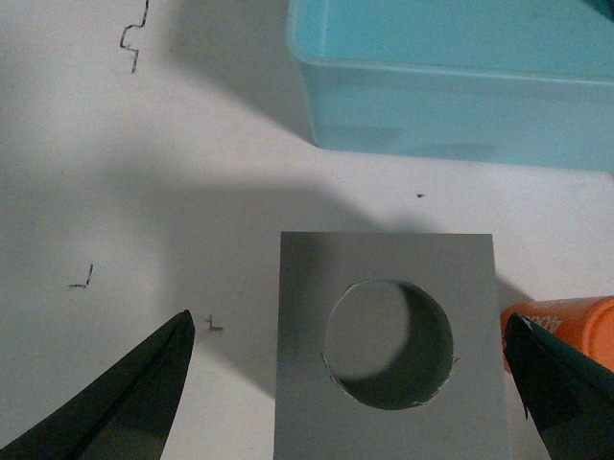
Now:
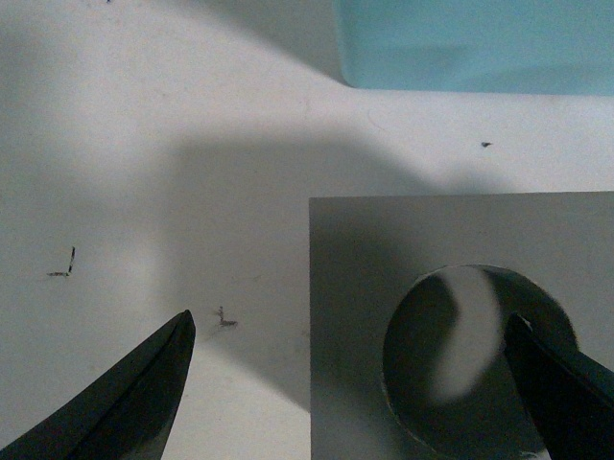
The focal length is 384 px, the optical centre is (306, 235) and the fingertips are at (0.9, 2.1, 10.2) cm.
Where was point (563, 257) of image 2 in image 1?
[446, 276]
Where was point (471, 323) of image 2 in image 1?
[388, 319]
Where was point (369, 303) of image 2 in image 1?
[318, 303]
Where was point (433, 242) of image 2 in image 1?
[363, 264]
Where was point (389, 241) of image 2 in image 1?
[335, 262]
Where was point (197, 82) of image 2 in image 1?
[200, 138]
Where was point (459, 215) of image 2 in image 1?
[381, 246]
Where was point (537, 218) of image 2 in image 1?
[432, 249]
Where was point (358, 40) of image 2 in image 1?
[321, 119]
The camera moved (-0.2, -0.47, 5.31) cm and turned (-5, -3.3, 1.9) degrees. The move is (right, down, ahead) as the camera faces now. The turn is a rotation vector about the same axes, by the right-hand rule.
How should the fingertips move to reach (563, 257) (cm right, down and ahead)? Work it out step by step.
In image 1: (446, 276)
Lens distortion: small
Corrected for the turn = (446, 276) rotated by (5, 3.3, -1.9) degrees = (472, 238)
Disparity in x = 472 - 563 = -91 px
Pixels from centre = 472 - 306 = 166 px
Depth = (focal length × move right - pixels from centre × move ahead) / disparity = (384 × (-0.2) - 166 × 5.31) / (-91) = (-76.8 - 881.46) / (-91) = -958.26 / (-91) = 10.5 cm
Right of the camera = (x - centre x) × depth / focal length = (563 - 306) × 10.5 / 384 = 7.0 cm
Down from the camera = (y - centre y) × depth / focal length = (257 - 235) × 10.5 / 384 = 0.6 cm
Offset = (right, down, depth) - fingertips = (7.0, 0.6, 10.5) - (0.9, 2.1, 10.2) = (6.1, -1.5, 0.3) cm
Between the fingers? no
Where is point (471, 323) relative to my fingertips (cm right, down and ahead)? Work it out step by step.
In image 1: (388, 319)
Lens distortion: small
Corrected for the turn = (388, 319) rotated by (5, 3.3, -1.9) degrees = (412, 282)
Disparity in x = 412 - 471 = -59 px
Pixels from centre = 412 - 306 = 106 px
Depth = (focal length × move right - pixels from centre × move ahead) / disparity = (384 × (-0.2) - 106 × 5.31) / (-59) = (-76.8 - 562.86) / (-59) = -639.66 / (-59) = 10.8 cm
Right of the camera = (x - centre x) × depth / focal length = (471 - 306) × 10.8 / 384 = 4.6 cm
Down from the camera = (y - centre y) × depth / focal length = (323 - 235) × 10.8 / 384 = 2.5 cm
Offset = (right, down, depth) - fingertips = (4.6, 2.5, 10.8) - (0.9, 2.1, 10.2) = (3.7, 0.4, 0.6) cm
Between the fingers? maybe
